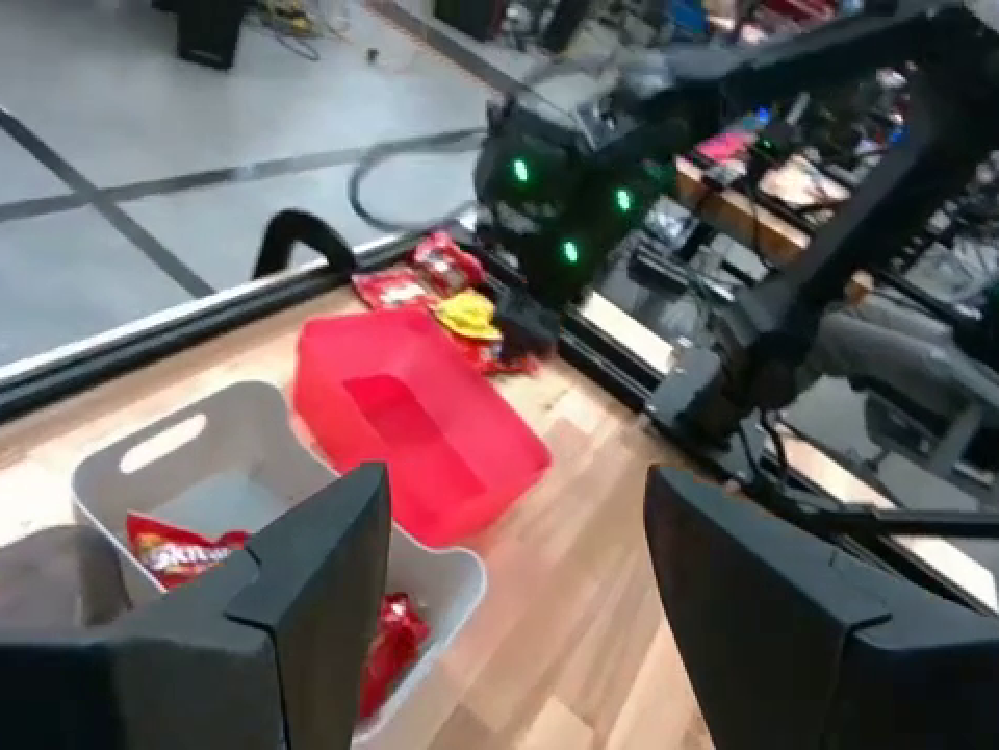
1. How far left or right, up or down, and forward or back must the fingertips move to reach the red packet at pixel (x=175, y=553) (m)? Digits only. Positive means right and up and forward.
[-0.172, -0.163, 0.223]
